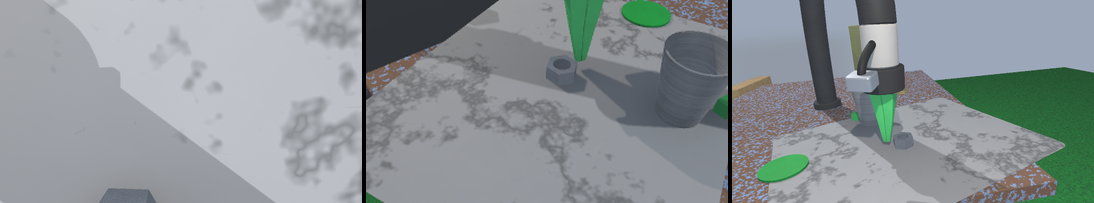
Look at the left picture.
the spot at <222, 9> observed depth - 5.6 inches.
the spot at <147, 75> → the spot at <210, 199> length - 3.1 inches.
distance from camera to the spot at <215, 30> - 5.6 inches.
